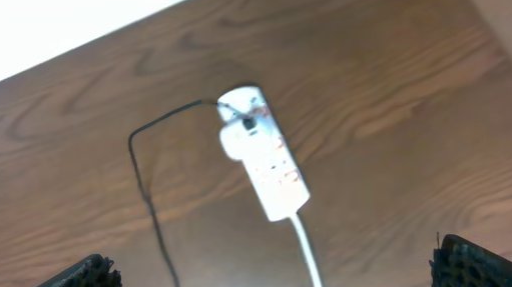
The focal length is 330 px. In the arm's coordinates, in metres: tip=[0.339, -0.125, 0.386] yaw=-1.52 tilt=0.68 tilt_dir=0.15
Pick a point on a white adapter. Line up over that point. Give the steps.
White adapter: at (252, 141)
Spot straight below the gripper: (283, 242)
Error right in the image ≈ -0.041 m
Error up in the image ≈ 0.137 m
Image right, in the arm's axes = (cos(yaw), sin(yaw)) = (cos(-1.52), sin(-1.52)) = (0.051, -0.999)
Image up, in the arm's axes = (-sin(yaw), cos(yaw)) = (0.999, 0.051)
Move = error right · image right + error up · image up = -0.041 · (0.051, -0.999) + 0.137 · (0.999, 0.051) = (0.135, 0.048) m
Goal = tip + move = (0.339, -0.125) + (0.135, 0.048) = (0.474, -0.077) m
Length of the move = √(0.135² + 0.048²) = 0.143 m
Lined up already (within 0.02 m)? 0.143 ≥ 0.02, so no
